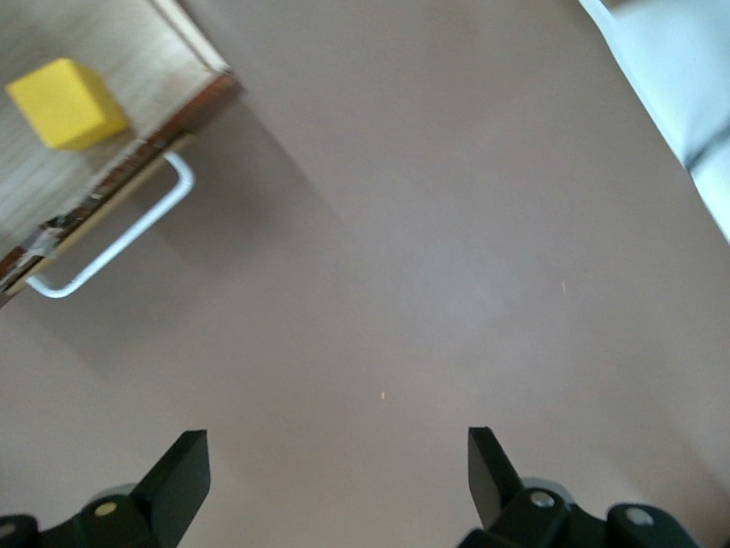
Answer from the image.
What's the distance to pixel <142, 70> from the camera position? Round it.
38 centimetres.
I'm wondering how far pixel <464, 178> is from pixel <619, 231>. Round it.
22 centimetres.
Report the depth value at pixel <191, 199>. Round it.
51 centimetres.
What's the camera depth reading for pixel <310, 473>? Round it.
60 centimetres.
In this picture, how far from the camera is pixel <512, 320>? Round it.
58 centimetres.
